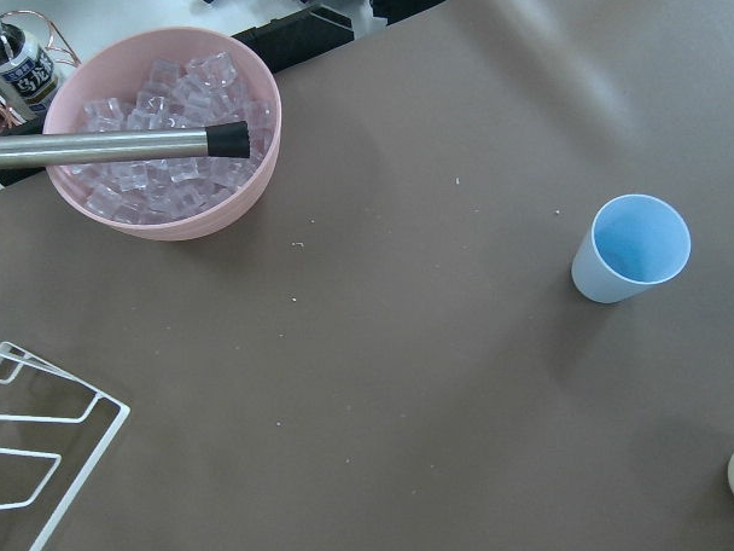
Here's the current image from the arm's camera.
[INFO] the surface at [523, 44] observed depth: 0.61 m.
[INFO] the surface at [118, 155] depth: 0.43 m.
[INFO] camera-to-surface at [91, 259] distance: 0.50 m.
